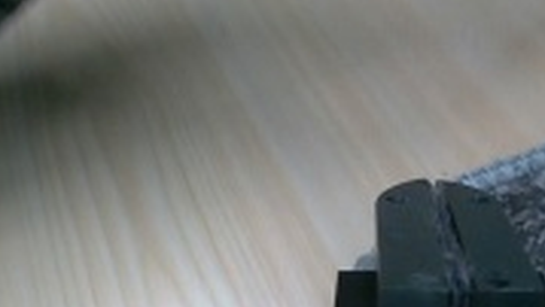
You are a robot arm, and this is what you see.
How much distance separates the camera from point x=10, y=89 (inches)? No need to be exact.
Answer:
9
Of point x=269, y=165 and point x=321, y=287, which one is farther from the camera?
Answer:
point x=269, y=165
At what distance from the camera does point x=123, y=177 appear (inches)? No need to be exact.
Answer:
7
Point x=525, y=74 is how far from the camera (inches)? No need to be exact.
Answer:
7
